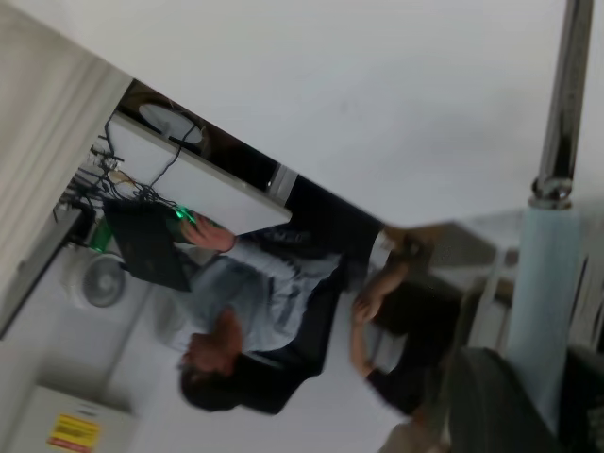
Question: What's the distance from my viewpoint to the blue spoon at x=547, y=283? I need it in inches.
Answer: 4.4 inches.

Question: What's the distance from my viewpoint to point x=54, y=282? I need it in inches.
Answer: 112.9 inches.

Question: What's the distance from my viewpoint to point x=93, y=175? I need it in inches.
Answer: 60.8 inches.

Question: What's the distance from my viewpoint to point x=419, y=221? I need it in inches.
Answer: 29.8 inches.

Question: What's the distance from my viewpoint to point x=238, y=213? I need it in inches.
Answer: 54.4 inches.

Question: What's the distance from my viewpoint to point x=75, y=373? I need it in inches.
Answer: 113.6 inches.

